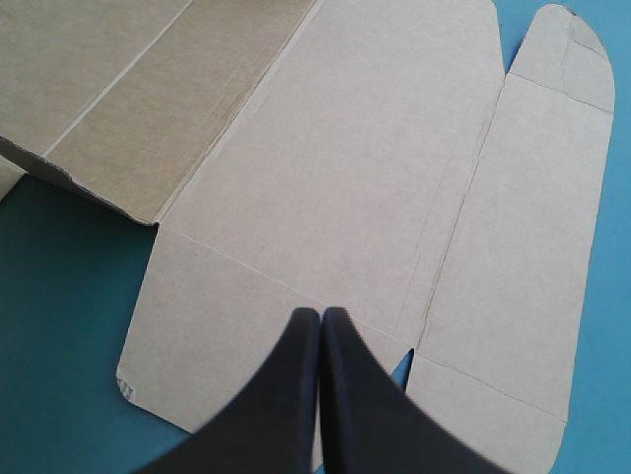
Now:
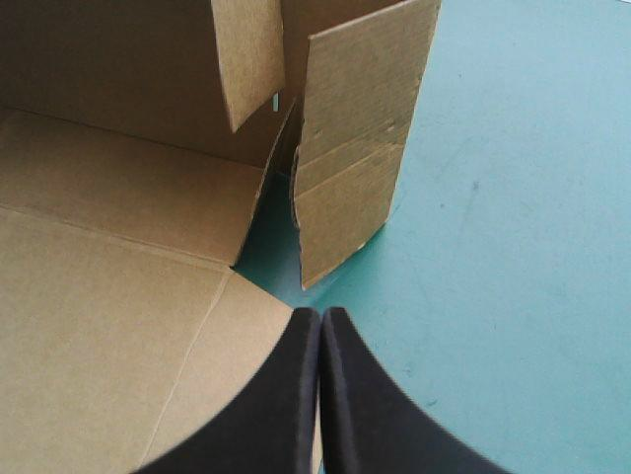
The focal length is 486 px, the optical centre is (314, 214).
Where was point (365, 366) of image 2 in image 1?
on the gripper
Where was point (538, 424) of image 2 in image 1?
[517, 373]
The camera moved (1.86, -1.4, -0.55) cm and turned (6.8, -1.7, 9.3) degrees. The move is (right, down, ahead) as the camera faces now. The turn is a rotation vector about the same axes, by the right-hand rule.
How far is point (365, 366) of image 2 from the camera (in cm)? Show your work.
In image 1: it moves with the camera, so can't triangulate
Estimated depth ≈ 9.1 cm
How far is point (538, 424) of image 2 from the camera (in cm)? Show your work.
In image 1: (517, 373)
Lens distortion: small
Without the rotation = (517, 373) rotated by (-6.8, 1.7, -9.3) degrees = (573, 403)
Shift in x = 573 - 538 = 35 px
Pixels from centre = 573 - 314 = 259 px
Depth = (focal length * move right - pixels from centre * move ahead) / shift = (486 * 1.86 - 259 * (-0.55)) / 35 = (903.96 - (-142.45)) / 35 = 1046.41 / 35 = 29.9 cm
